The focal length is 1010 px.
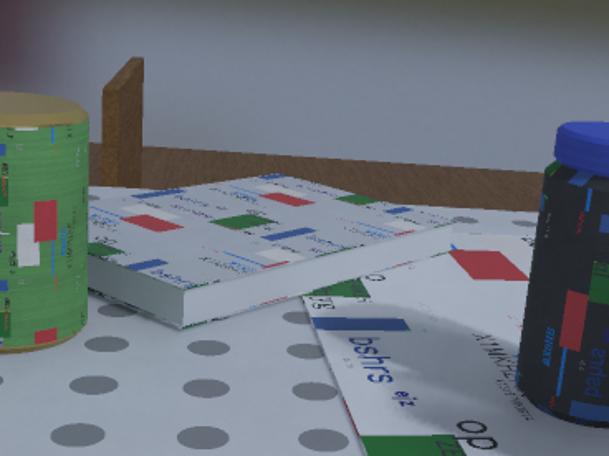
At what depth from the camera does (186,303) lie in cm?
51.3

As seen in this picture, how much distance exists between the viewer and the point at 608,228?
15.90 inches

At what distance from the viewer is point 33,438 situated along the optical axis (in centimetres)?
39.5

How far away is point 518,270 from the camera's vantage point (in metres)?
0.659

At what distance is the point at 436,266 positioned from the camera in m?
0.652

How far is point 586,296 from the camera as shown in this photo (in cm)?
41.3

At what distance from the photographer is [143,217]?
634 millimetres

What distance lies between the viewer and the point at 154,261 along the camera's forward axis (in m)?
0.547

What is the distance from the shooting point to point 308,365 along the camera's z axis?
1.584 feet
